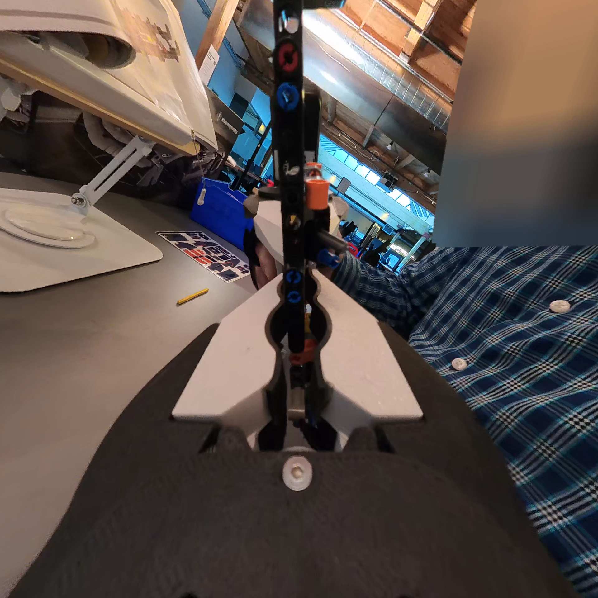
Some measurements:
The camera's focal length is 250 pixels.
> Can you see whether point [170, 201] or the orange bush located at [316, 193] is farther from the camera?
It would be point [170, 201].
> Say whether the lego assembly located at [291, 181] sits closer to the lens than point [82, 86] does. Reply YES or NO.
YES
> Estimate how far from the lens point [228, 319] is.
Estimated at 9.6 cm.
